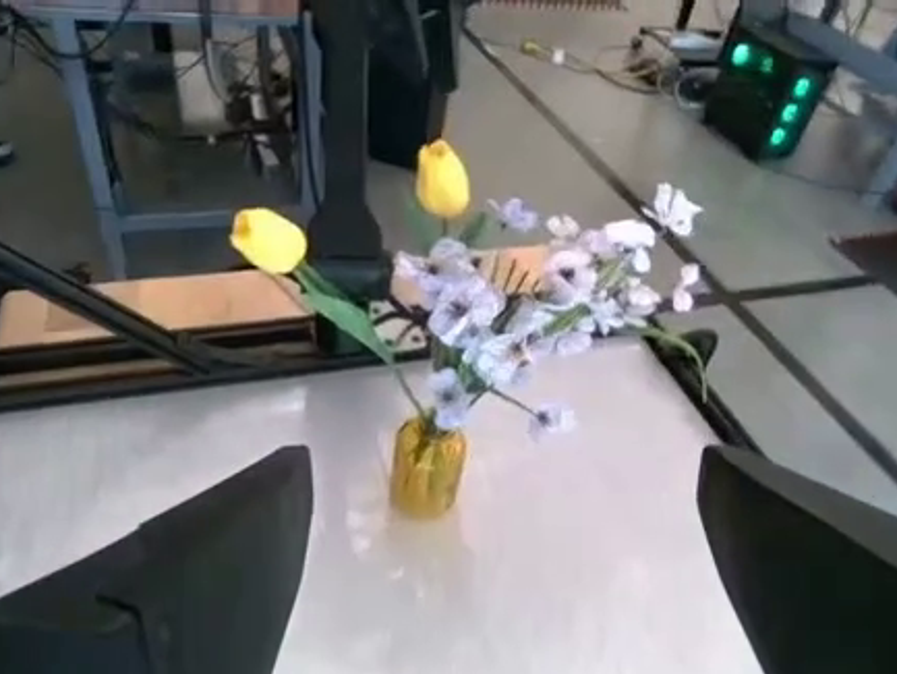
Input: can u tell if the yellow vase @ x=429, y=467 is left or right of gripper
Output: left
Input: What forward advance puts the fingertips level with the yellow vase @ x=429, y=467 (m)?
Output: 0.393 m in the pointing direction.
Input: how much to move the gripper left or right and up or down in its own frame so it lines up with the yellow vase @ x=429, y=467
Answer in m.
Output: Move 0.018 m left and 0.213 m down.
